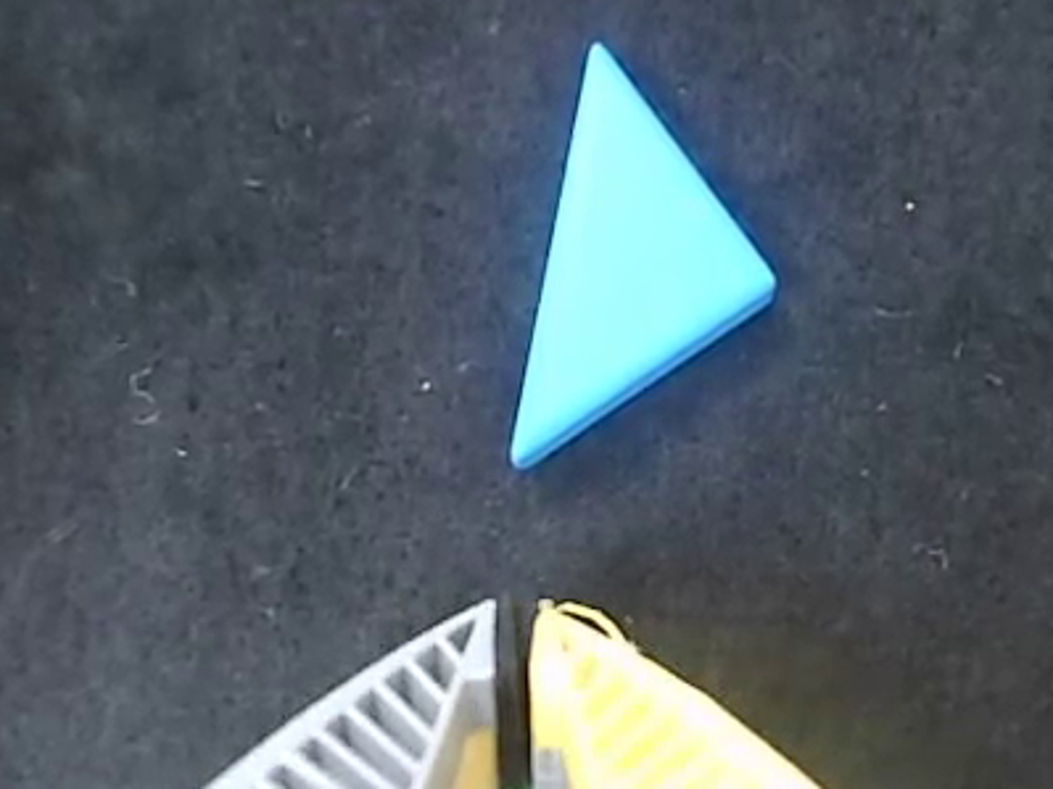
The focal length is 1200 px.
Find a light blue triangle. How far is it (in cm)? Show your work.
Location: (629, 259)
Edges: (548, 254), (773, 298)
Size in pixels = sqrt((773 - 548)^2 + (298 - 254)^2) = 229 px
Real size: about 2.4 cm
Depth = focal length * real size / size in pixels = 1200 * 2.4 / 229 = 12.6 cm
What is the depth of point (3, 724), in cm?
13.7
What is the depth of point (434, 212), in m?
0.14
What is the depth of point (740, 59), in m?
0.14
